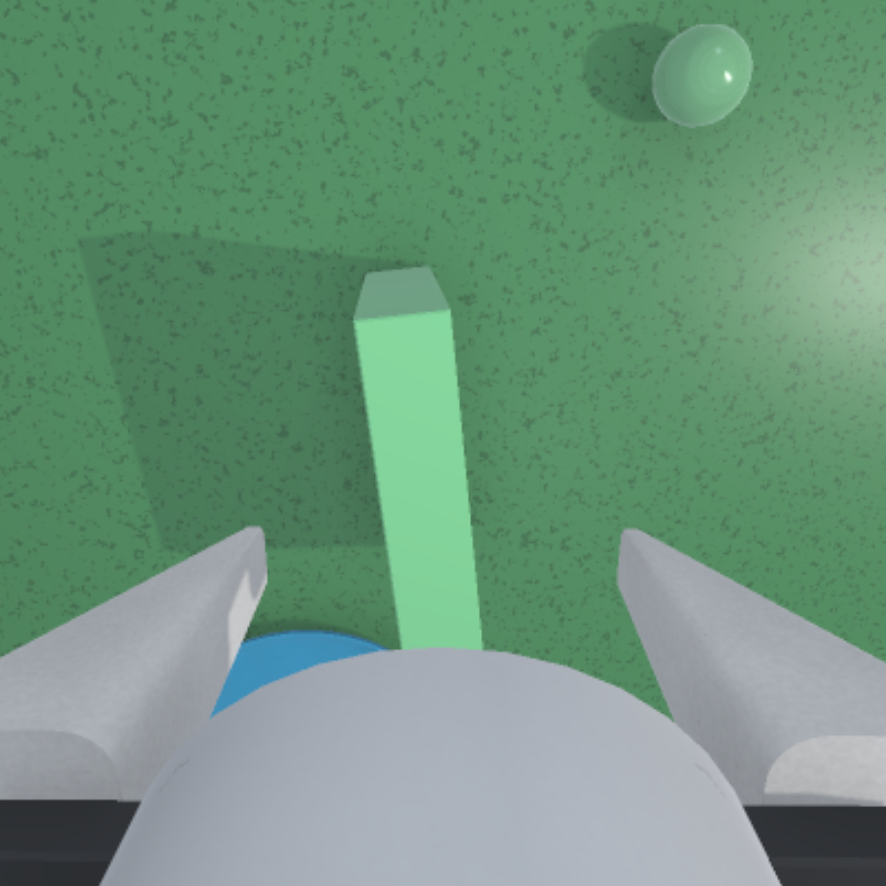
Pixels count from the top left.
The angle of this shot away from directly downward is 23°.
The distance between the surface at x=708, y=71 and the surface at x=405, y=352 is 19 cm.
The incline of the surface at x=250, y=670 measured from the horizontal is 0°.
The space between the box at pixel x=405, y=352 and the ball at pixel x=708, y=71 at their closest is 13 cm.
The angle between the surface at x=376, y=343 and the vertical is 90°.
